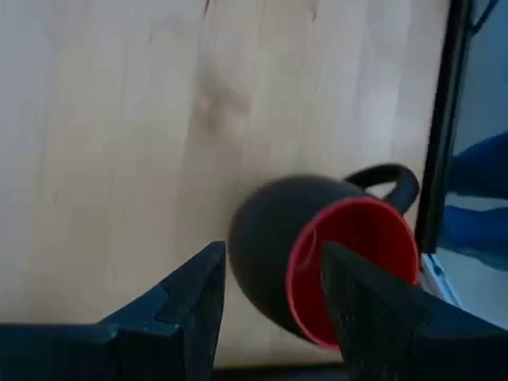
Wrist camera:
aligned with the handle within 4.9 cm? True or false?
false
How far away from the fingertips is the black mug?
8.0 cm
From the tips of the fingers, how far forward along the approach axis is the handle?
14.3 cm
